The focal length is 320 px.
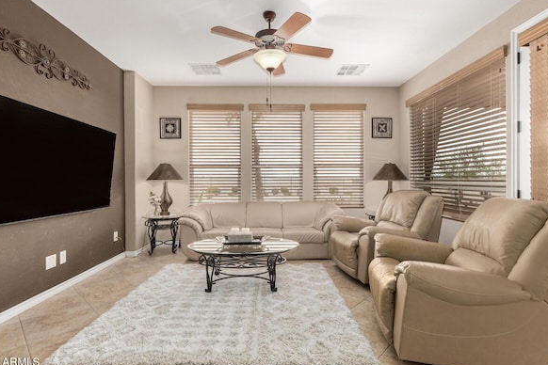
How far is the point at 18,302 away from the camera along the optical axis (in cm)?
275

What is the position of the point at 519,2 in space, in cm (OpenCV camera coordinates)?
(222, -163, 287)

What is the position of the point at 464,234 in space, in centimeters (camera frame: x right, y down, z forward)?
(144, 39, 241)

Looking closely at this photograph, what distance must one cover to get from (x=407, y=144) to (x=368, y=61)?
1612mm

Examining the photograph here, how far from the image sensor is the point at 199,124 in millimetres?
5482

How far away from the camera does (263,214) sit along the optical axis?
4.96 m

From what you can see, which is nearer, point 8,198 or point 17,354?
point 17,354

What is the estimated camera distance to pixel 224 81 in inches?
202

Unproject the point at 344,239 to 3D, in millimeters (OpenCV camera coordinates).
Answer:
(811, 658, 3685)

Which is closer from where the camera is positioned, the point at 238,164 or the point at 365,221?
the point at 365,221

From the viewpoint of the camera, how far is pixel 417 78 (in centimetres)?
482

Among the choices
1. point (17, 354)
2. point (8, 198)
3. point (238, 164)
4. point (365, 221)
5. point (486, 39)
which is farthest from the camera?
point (238, 164)

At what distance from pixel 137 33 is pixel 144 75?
151cm

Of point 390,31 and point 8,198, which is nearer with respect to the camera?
point 8,198

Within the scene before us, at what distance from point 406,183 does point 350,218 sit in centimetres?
168

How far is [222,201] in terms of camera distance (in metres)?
5.46

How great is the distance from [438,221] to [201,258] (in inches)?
96.9

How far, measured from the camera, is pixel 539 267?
1.67 meters

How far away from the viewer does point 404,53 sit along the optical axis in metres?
4.03

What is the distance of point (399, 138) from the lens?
5477 millimetres

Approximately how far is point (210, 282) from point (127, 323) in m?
0.87

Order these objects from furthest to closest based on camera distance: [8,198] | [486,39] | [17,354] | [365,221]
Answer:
[365,221]
[486,39]
[8,198]
[17,354]

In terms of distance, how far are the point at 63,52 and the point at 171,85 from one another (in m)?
2.14
